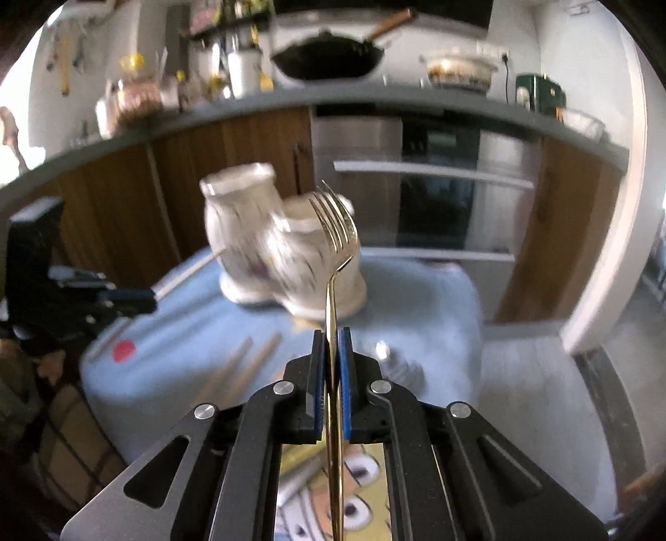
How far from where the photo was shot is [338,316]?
0.868ft

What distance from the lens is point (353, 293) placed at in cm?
27.9

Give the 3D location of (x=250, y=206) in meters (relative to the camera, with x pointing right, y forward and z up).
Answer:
(-0.081, 0.237, 0.067)

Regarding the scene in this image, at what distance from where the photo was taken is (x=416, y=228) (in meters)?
0.62

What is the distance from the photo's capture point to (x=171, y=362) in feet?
0.74

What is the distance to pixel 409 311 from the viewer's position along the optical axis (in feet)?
0.92

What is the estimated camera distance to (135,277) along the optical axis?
54.0 cm

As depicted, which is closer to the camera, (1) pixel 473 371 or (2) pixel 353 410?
(2) pixel 353 410

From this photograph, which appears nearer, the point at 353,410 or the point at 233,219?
the point at 353,410

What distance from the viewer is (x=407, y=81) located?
0.82 metres

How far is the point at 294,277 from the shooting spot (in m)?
0.24

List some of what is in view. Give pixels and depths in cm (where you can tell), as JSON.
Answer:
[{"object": "wok", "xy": [328, 58], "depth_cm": 52.5}, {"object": "holder", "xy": [266, 249], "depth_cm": 24.8}, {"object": "oven", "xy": [437, 199], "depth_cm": 56.6}, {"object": "gold fork", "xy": [337, 232]}]

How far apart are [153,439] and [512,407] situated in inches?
35.99

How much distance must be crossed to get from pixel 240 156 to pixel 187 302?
0.41 m

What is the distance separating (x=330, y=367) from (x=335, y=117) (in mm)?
557

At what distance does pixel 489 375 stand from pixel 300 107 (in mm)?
978

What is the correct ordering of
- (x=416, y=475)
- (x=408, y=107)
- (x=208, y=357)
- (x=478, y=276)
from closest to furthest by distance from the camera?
(x=416, y=475), (x=208, y=357), (x=408, y=107), (x=478, y=276)

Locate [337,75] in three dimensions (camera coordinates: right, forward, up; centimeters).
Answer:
(1.2, 59.4, 59.3)
